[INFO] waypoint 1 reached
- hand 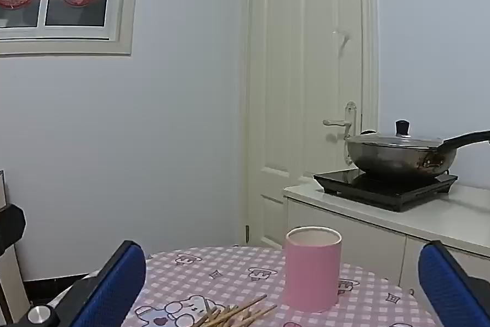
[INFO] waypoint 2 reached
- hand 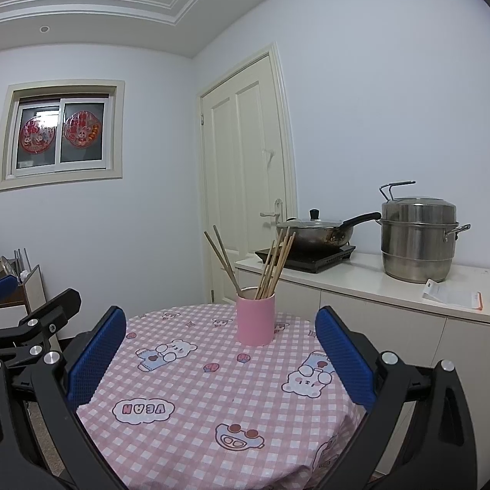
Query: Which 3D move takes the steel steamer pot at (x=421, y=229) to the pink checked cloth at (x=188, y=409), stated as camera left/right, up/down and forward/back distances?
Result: left by 59.6 cm / down by 27.8 cm / back by 19.0 cm
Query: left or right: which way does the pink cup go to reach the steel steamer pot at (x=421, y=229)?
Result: right
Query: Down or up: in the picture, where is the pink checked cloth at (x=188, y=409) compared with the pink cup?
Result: down
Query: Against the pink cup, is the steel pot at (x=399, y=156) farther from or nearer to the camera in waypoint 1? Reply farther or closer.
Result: farther
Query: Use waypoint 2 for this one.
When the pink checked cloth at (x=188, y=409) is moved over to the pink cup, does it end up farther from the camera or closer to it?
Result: farther
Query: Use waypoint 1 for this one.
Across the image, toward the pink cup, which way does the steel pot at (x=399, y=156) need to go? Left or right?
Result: left
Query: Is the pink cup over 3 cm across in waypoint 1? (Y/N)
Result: Y
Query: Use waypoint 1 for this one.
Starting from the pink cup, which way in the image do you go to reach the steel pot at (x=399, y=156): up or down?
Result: up
